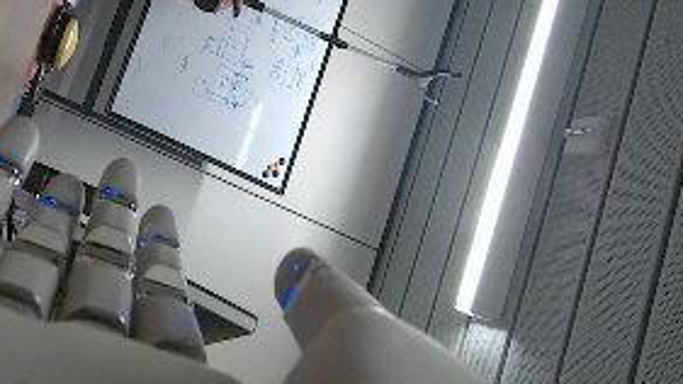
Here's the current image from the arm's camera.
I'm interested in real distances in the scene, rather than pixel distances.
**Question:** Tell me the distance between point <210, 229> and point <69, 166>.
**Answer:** 0.68 m

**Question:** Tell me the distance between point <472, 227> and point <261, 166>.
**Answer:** 0.87 m

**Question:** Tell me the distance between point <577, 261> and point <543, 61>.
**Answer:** 0.69 m

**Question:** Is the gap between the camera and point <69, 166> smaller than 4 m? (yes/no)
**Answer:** yes

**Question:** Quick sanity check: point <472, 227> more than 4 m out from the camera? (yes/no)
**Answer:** no

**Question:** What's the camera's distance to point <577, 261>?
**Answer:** 1.92 m

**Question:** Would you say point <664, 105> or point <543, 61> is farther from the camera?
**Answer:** point <543, 61>

